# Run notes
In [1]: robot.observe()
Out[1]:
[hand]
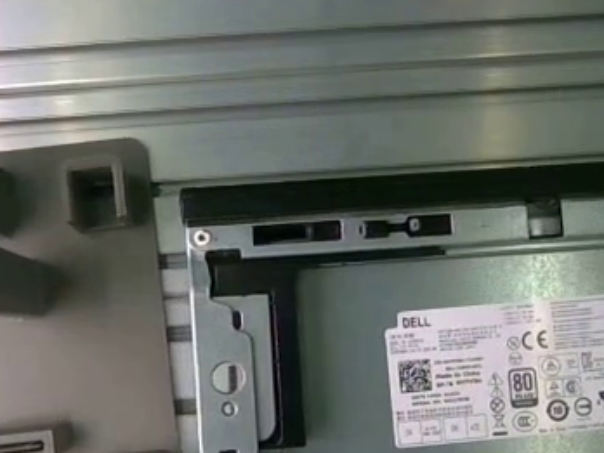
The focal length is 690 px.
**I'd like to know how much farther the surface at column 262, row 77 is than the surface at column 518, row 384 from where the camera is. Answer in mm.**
169 millimeters

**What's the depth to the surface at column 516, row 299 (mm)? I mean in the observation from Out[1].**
224 millimeters

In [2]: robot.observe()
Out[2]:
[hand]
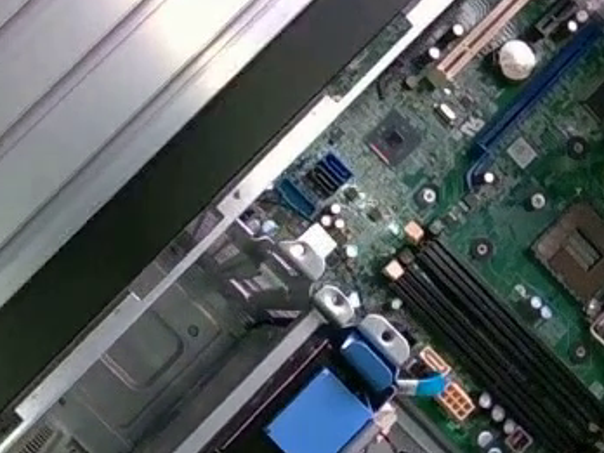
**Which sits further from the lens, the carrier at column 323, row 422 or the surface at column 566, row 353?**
the surface at column 566, row 353

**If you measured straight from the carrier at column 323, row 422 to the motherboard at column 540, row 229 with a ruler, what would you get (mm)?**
213 millimeters

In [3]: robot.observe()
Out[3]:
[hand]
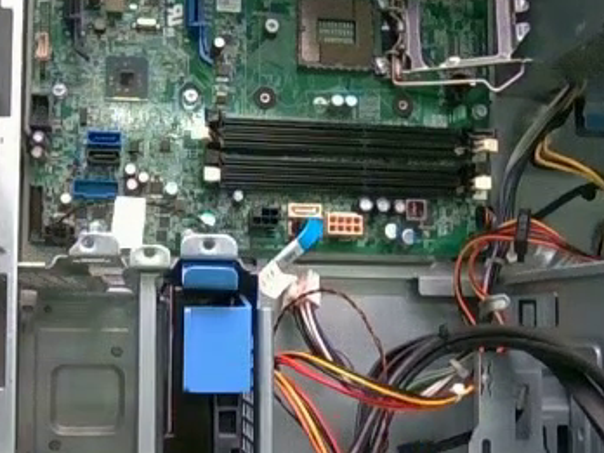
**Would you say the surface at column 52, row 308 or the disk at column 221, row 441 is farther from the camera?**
the surface at column 52, row 308

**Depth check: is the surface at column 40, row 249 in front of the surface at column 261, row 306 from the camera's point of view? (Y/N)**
N

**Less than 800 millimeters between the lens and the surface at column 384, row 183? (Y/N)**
Y

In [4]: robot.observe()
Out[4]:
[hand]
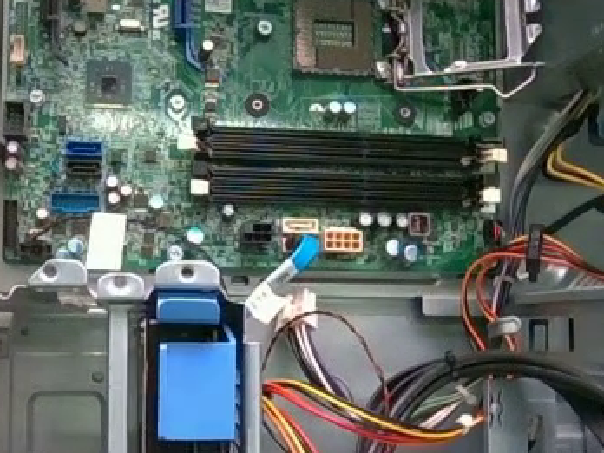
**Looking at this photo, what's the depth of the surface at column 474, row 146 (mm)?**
347 millimeters

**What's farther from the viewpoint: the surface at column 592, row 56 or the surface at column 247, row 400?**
the surface at column 592, row 56

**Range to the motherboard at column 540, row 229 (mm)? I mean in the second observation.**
367 millimeters

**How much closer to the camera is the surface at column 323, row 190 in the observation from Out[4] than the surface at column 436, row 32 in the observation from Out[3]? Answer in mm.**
55 millimeters

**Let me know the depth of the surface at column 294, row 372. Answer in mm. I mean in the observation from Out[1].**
202 millimeters

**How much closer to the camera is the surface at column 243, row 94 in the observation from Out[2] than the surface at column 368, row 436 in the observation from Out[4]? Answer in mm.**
81 millimeters

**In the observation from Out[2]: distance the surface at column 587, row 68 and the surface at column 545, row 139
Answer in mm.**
44 millimeters

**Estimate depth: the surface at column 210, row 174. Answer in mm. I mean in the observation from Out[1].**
379 millimeters

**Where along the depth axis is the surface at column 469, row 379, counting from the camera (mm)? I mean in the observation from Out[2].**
351 millimeters

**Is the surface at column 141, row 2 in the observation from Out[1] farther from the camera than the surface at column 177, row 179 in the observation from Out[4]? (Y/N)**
Y

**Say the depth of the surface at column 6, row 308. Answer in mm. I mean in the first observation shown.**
281 millimeters

